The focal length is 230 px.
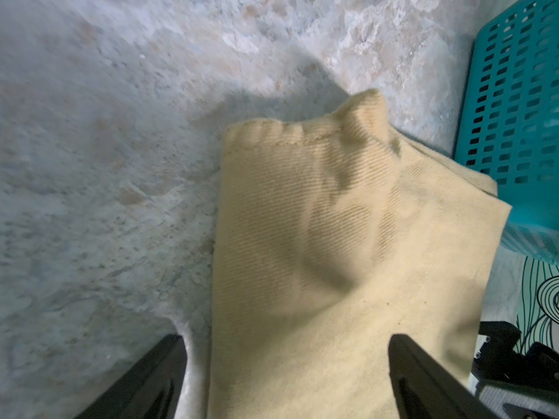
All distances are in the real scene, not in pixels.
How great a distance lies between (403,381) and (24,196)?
0.451 feet

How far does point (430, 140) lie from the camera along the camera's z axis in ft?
0.72

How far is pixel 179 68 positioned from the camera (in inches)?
3.80

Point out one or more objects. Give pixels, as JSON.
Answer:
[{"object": "tan pants", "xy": [335, 254]}]

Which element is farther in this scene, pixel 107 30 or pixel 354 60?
pixel 354 60

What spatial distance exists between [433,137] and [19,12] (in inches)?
10.64

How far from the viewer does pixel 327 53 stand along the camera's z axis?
0.454 ft

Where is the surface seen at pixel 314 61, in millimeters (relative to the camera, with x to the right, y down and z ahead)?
(20, -78, 133)

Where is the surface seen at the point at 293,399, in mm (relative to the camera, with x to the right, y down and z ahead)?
(7, 88, 116)

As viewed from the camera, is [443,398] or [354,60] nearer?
[443,398]

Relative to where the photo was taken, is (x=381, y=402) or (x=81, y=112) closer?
(x=81, y=112)

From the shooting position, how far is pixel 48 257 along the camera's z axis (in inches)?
3.08

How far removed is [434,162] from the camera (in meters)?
0.16

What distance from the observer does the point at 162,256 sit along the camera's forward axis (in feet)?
0.32

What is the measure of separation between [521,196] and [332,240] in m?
0.19

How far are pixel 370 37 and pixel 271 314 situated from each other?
6.96 inches

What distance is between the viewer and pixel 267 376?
10.5cm

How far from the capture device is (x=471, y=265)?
0.20 metres
